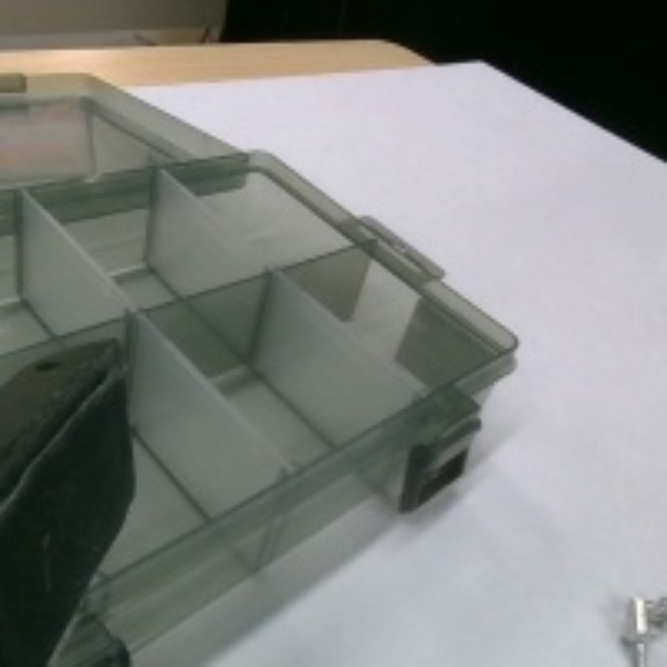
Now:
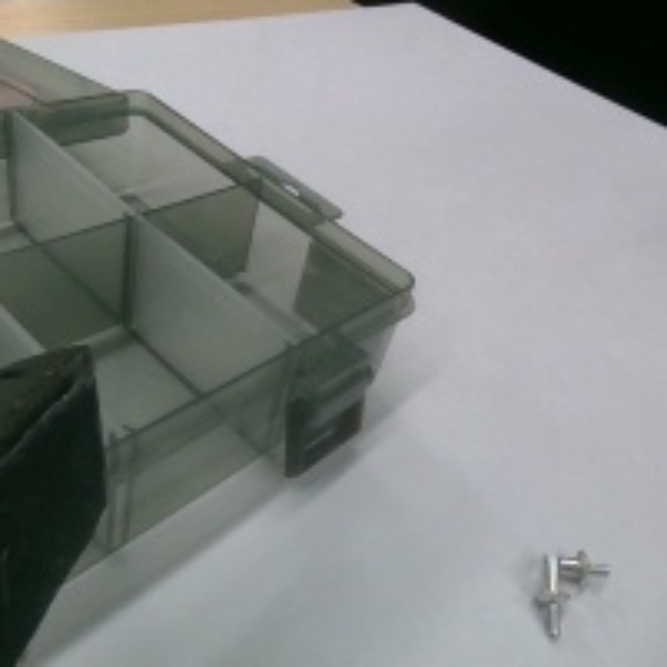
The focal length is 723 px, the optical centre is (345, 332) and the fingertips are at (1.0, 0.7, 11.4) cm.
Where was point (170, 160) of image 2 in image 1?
[280, 213]
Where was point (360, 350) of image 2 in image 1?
[473, 403]
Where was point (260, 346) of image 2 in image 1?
[390, 398]
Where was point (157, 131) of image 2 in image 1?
[274, 187]
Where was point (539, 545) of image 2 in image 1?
[624, 589]
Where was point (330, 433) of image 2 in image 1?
[436, 475]
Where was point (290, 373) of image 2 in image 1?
[415, 422]
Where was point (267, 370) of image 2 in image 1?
[398, 420]
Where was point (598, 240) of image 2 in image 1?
out of view
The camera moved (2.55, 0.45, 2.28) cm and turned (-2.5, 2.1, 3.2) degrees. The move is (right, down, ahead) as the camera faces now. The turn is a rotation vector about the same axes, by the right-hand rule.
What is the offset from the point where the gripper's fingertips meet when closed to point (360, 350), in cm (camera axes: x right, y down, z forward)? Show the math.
Same point in image 1: (473, 403)
Lens distortion: small
Without the rotation = (473, 403) rotated by (2.5, -2.1, -3.2) degrees = (448, 365)
Shift in x = 448 − 360 = 88 px
Pixels from centre = 448 − 345 = 103 px
Depth = (focal length × move right − pixels from centre × move ahead) / shift = (723 × 2.55 − 103 × 2.28) / 88 = (1843.65 − 234.84) / 88 = 1608.81 / 88 = 18.3 cm
Right of the camera = (x − centre x) × depth / focal length = (360 − 345) × 18.3 / 723 = 0.4 cm
Down from the camera = (y − centre y) × depth / focal length = (350 − 332) × 18.3 / 723 = 0.5 cm
Offset = (right, down, depth) − fingertips = (0.4, 0.5, 18.3) − (1.0, 0.7, 11.4) = (-0.6, -0.2, 6.9) cm
Between the fingers? no
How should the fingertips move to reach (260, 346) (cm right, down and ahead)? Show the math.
Same point in image 1: (390, 398)
Lens distortion: small
Without the rotation = (390, 398) rotated by (2.5, -2.1, -3.2) degrees = (366, 364)
Shift in x = 366 − 260 = 106 px
Pixels from centre = 366 − 345 = 21 px
Depth = (focal length × move right − pixels from centre × move ahead) / shift = (723 × 2.55 − 21 × 2.28) / 106 = (1843.65 − 47.88) / 106 = 1795.77 / 106 = 16.9 cm
Right of the camera = (x − centre x) × depth / focal length = (260 − 345) × 16.9 / 723 = -2.0 cm
Down from the camera = (y − centre y) × depth / focal length = (346 − 332) × 16.9 / 723 = 0.3 cm
Offset = (right, down, depth) − fingertips = (-2.0, 0.3, 16.9) − (1.0, 0.7, 11.4) = (-3.0, -0.4, 5.5) cm
Between the fingers? no
